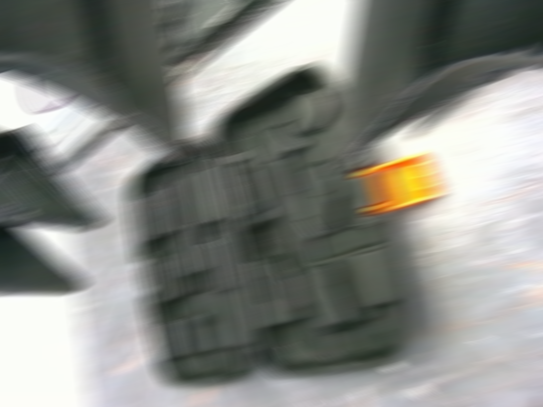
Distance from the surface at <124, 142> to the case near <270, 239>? 297 millimeters
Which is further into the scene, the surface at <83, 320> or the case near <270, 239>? the surface at <83, 320>
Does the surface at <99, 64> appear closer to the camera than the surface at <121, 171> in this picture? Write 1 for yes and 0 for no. 1
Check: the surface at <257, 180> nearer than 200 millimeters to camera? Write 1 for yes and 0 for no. 0
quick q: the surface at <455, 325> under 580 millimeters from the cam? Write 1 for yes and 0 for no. 1
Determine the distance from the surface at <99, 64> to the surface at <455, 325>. 298 millimeters
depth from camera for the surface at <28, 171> 251 millimeters
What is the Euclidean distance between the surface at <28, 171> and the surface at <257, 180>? 192 millimeters
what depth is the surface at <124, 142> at 560 millimeters
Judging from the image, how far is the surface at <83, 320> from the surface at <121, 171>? 248 millimeters
